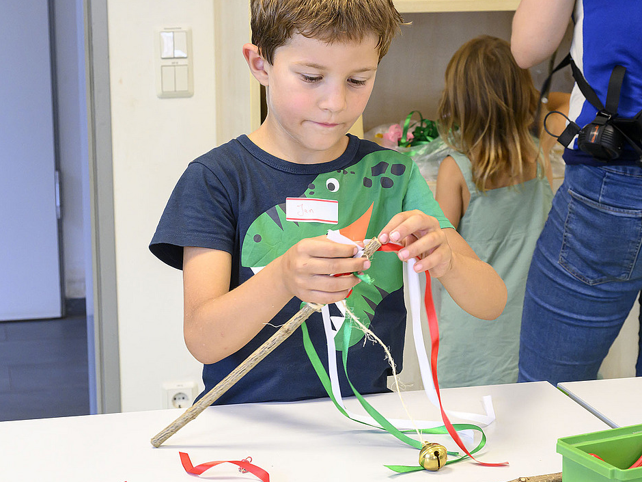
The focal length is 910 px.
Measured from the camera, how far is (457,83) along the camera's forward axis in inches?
86.3

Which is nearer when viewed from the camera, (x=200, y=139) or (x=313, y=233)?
(x=313, y=233)

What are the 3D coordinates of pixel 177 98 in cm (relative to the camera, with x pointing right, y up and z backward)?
(-37, 36, -230)

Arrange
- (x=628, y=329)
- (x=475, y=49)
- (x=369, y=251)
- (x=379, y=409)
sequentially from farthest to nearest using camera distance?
(x=628, y=329) → (x=475, y=49) → (x=379, y=409) → (x=369, y=251)

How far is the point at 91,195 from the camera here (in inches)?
91.9

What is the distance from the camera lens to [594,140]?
1.48 meters

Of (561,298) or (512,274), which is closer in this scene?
(561,298)

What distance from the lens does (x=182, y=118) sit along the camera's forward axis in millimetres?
2310

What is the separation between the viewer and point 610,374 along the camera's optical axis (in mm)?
2655

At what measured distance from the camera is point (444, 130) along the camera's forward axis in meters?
2.26

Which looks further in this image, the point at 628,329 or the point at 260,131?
the point at 628,329

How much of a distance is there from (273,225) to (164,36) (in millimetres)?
1103

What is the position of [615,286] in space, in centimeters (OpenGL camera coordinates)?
(48, -7, -151)

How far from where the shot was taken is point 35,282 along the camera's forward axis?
154 inches

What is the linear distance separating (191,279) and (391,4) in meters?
0.48

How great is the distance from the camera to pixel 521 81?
2.19 meters

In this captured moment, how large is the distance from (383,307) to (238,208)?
10.3 inches

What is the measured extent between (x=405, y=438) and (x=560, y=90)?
6.55 feet

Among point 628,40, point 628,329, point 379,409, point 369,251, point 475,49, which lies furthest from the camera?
point 628,329

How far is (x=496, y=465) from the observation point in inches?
41.3

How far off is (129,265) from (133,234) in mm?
86

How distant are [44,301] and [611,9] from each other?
10.0ft

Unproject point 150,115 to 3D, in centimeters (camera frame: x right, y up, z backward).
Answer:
(-44, 32, -229)
